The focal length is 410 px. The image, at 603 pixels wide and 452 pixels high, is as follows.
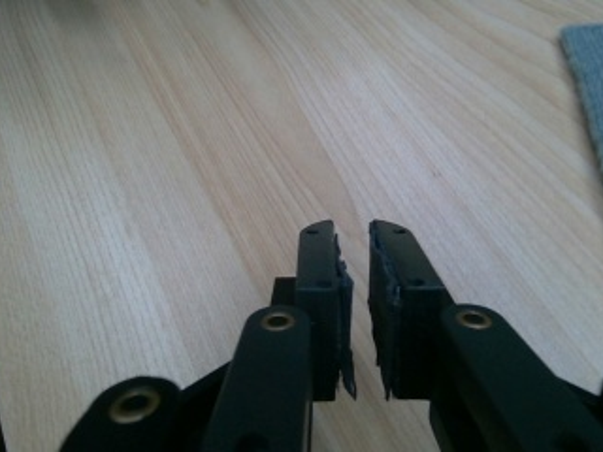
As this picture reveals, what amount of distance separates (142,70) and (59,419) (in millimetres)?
137

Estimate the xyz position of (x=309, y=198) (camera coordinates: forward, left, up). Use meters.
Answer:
(0.148, -0.003, 0.010)

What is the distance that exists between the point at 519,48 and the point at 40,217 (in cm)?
20.6

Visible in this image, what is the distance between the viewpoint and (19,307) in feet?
0.442

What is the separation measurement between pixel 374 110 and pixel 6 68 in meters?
0.162

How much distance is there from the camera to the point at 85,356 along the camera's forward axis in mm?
127

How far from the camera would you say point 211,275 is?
0.447 ft

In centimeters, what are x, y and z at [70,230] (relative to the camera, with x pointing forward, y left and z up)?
(14.7, 8.1, -0.2)

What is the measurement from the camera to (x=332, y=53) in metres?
0.179

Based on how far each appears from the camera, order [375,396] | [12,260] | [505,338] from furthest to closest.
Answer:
[12,260] > [375,396] > [505,338]

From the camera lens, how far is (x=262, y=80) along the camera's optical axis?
17.4 cm

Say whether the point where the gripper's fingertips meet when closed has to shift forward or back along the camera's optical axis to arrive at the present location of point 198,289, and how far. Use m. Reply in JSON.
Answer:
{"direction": "forward", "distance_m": 0.023}

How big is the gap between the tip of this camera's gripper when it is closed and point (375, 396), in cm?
4.4

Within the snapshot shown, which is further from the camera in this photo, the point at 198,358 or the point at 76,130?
the point at 76,130

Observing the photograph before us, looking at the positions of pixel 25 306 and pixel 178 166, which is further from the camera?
pixel 178 166

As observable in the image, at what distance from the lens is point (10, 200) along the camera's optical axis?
0.153 meters

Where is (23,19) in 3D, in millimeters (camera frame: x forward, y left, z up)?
(199, 132, 98)

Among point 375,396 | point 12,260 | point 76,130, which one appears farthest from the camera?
point 76,130

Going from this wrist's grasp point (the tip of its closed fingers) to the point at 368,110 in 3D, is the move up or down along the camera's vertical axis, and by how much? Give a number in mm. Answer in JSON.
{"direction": "up", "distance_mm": 53}

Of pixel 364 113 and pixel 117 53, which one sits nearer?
pixel 364 113

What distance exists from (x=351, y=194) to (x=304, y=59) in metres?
0.071

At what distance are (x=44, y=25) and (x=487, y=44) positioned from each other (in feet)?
0.673

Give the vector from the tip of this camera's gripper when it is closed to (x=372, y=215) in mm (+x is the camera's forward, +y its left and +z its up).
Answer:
(31, -12, 10)

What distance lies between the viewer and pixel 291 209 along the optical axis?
0.479 feet

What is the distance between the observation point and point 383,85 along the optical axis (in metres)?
0.170

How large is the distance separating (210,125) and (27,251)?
0.079m

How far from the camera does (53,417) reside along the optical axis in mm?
119
